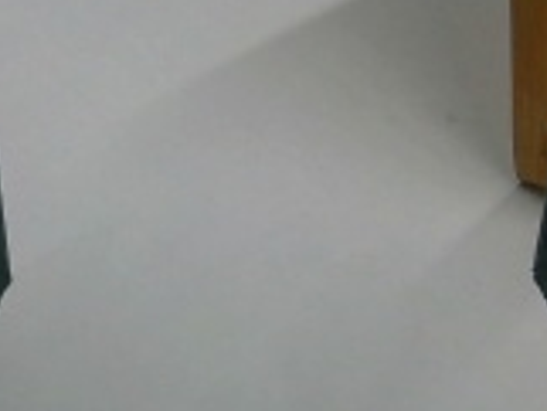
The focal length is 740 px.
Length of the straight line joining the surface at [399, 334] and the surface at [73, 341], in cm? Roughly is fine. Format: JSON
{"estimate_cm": 8}
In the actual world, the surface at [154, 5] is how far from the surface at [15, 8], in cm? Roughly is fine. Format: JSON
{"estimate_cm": 5}
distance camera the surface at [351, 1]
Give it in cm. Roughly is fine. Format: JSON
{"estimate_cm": 28}
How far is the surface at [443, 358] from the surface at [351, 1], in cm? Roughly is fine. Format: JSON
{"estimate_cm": 15}
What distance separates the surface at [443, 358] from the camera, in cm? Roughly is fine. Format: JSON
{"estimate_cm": 18}
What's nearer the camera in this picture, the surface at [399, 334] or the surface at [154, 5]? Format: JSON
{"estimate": "surface at [399, 334]"}
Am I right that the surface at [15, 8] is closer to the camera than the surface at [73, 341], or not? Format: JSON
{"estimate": false}
